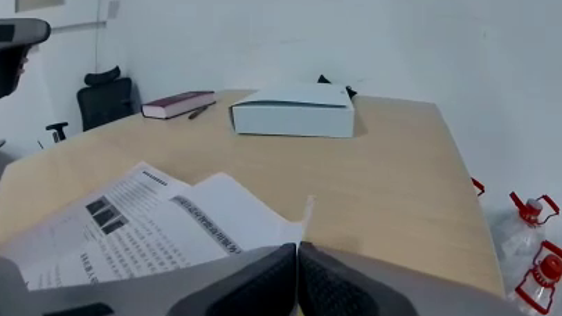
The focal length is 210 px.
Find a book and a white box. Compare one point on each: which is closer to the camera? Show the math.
Book: pixel (170, 106), depth ≈ 58.2 cm
White box: pixel (309, 108), depth ≈ 38.1 cm
Compare the depths: 38.1 < 58.2
Answer: white box
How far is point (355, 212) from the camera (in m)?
0.204
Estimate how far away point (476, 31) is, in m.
0.505
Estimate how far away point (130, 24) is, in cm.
131.8
